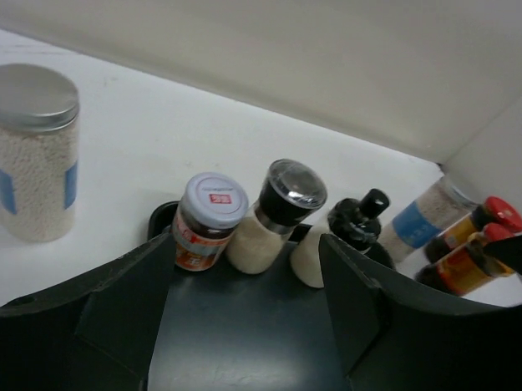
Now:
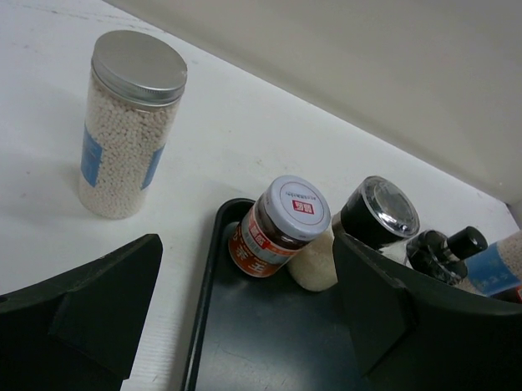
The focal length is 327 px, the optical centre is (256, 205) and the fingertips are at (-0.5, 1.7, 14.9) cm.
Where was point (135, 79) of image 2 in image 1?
[23, 109]
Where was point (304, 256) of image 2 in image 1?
[237, 243]
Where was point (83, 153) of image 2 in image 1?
out of view
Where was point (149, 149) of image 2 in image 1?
[59, 170]
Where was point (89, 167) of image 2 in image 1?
[6, 197]
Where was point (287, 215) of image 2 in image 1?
[206, 208]
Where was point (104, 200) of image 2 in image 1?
[30, 225]
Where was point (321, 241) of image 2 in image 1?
[251, 227]
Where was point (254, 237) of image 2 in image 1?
[182, 234]
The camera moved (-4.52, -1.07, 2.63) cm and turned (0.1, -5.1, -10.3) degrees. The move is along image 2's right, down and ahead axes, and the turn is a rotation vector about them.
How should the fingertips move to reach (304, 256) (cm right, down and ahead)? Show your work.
Match in image 1: (237, 243)
Lens distortion: small
Corrected for the turn = (237, 243) rotated by (-0.1, 5.1, 10.3) degrees = (259, 242)
Parallax in x = 259 - 304 = -45 px
Pixels from centre = 259 - 256 = 3 px
Depth = (focal length * move right - pixels from centre * move ahead) / parallax = (327 * (-4.52) - 3 * 2.63) / (-45) = (-1478.04 - 7.89) / (-45) = -1485.93 / (-45) = 33.0 cm
Right of the camera = (x - centre x) * depth / focal length = (304 - 256) * 33.0 / 327 = 4.8 cm
Down from the camera = (y - centre y) * depth / focal length = (256 - 205) * 33.0 / 327 = 5.1 cm
Offset = (right, down, depth) - fingertips = (4.8, 5.1, 33.0) - (-0.5, 1.7, 14.9) = (5.3, 3.4, 18.1) cm
Between the fingers? no
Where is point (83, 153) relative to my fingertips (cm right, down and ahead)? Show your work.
Match in image 1: out of view, so can't triangulate
Depth ~ 25.0 cm
Right of the camera ~ -13.4 cm
Down from the camera ~ -4.0 cm
Offset = (right, down, depth) - fingertips = (-13.4, -4.0, 25.0) - (-0.5, 1.7, 14.9) = (-12.9, -5.7, 10.1) cm
Between the fingers? no
